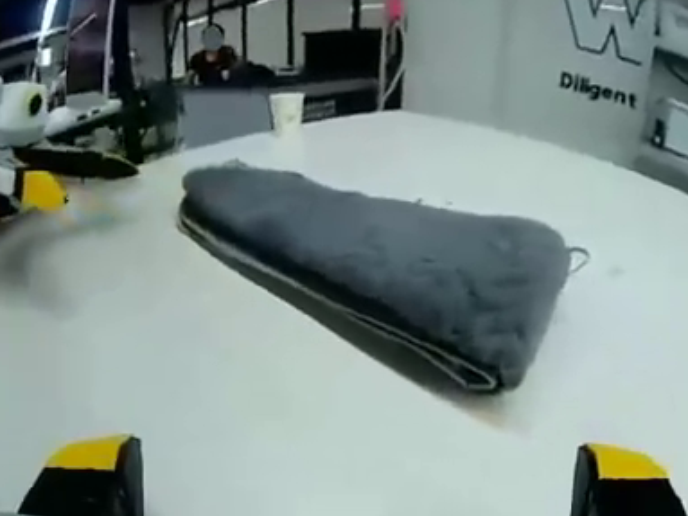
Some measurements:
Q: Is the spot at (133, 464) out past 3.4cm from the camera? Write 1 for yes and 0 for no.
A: 1
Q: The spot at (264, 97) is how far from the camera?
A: approx. 2.050m
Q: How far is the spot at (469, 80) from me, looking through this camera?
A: approx. 2.260m
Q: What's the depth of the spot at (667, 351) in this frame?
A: approx. 0.210m
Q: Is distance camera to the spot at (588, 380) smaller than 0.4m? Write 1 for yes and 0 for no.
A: 1
